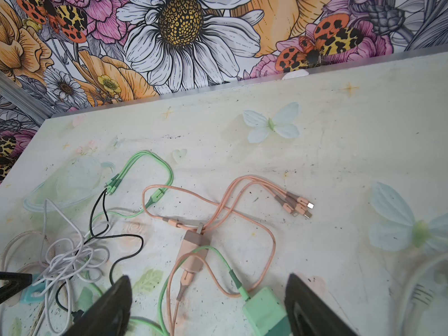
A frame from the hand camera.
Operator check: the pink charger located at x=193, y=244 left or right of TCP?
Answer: Left.
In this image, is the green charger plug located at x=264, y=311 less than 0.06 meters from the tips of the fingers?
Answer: No.
